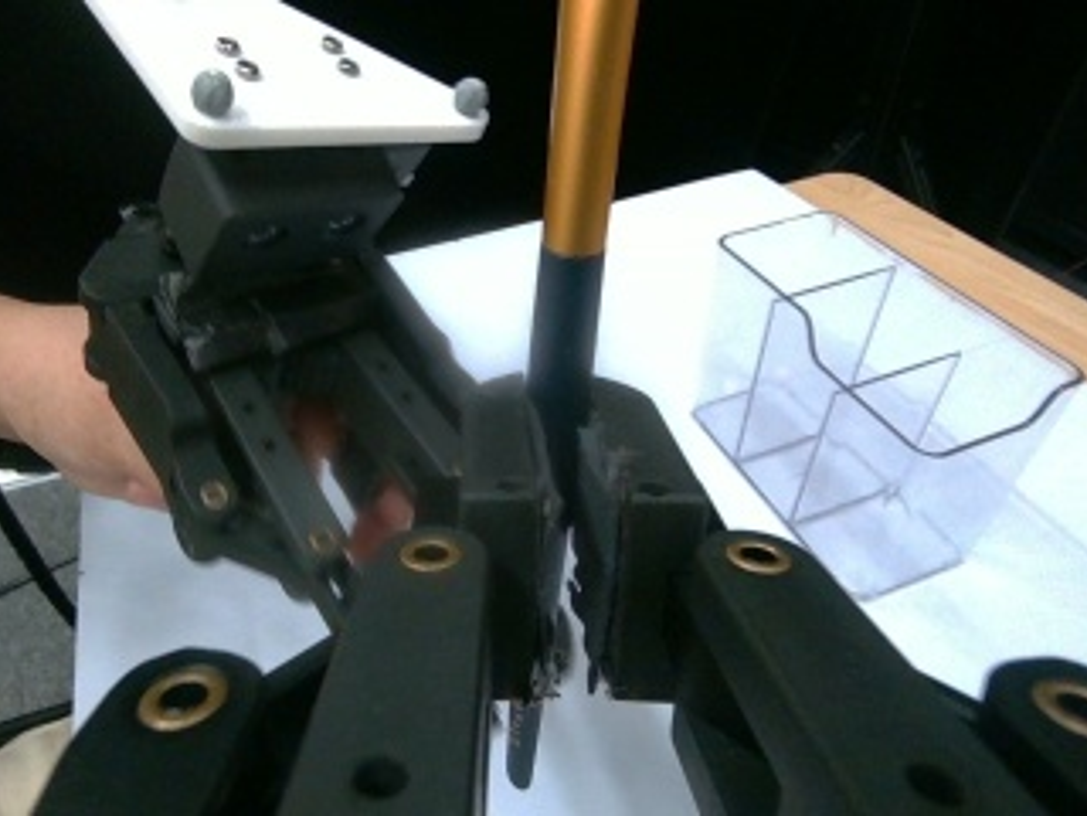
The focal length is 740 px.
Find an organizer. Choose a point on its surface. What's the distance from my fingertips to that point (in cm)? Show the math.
Where the fingertips would meet: at (536, 450), depth ~ 11.2 cm
Organizer: at (830, 304), depth ~ 30.5 cm
Forward = object depth - fingertip depth = 30.5 - 11.2 = 19.3 cm
Right of the fingertips ~ 13.8 cm
Down from the fingertips ~ -4.9 cm
Distance = sqrt(forward**2 + right**2 + down**2) = sqrt(19.3**2 + 13.8**2 + (-4.9)**2) = 24.2 cm
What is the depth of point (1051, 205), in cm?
128.7
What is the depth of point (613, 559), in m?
0.077
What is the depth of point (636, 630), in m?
0.078
